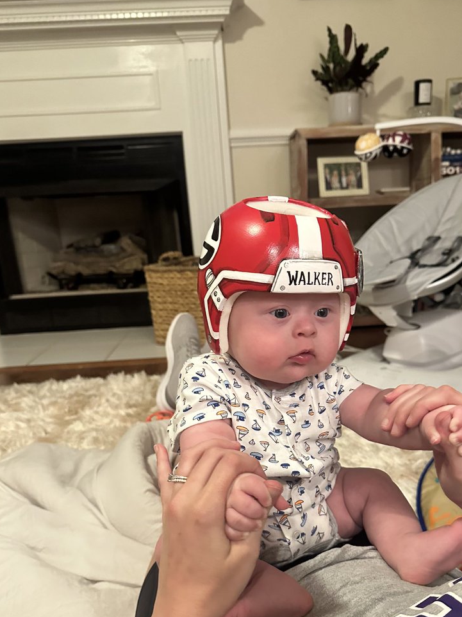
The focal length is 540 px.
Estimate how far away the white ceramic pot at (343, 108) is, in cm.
270.5
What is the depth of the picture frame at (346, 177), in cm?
276.4
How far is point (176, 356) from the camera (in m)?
1.839
